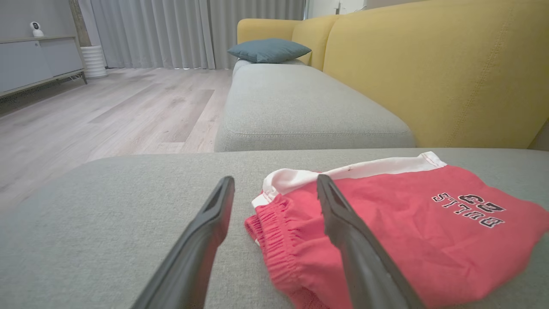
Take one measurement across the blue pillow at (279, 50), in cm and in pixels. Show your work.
Real size: about 65.3 cm
Opposite edges: (228, 50), (310, 50)
Size in pixels = 310 - 228 = 82 px
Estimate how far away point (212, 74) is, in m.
2.903
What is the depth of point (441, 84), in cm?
53.8
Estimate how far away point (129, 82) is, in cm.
239.4
